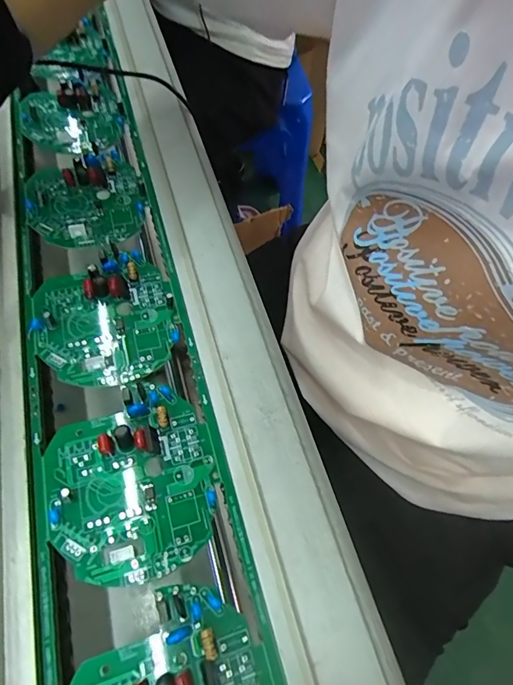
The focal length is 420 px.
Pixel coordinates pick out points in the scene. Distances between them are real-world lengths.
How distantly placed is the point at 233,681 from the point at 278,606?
1.34 inches

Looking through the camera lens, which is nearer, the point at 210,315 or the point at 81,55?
the point at 210,315

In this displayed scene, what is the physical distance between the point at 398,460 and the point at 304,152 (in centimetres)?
89.5

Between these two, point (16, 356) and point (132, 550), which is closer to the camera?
point (132, 550)

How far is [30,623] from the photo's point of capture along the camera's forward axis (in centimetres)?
17.7

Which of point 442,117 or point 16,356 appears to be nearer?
point 442,117

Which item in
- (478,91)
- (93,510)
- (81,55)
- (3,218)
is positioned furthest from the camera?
(81,55)

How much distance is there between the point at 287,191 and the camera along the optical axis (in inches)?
43.22

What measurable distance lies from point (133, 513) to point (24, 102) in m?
0.324

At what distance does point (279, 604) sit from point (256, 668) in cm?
2.7

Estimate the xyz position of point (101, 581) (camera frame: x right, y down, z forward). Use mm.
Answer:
(-71, 109, 190)

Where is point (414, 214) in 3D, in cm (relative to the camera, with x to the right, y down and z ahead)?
(8.8, -7.1, 23.1)

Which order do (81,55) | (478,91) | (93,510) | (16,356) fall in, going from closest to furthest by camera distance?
(478,91) < (93,510) < (16,356) < (81,55)

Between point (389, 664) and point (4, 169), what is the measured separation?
1.229 ft

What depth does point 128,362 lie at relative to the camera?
24.6 cm

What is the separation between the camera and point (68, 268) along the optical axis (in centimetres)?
40.1

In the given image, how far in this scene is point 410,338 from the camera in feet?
0.794

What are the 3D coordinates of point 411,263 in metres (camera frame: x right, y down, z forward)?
(0.088, -0.045, 0.236)

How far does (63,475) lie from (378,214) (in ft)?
0.749

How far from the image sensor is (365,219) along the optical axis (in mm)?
262

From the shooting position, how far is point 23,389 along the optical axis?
22.7 centimetres

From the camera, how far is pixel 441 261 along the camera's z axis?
0.724ft

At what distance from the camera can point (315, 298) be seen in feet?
1.028
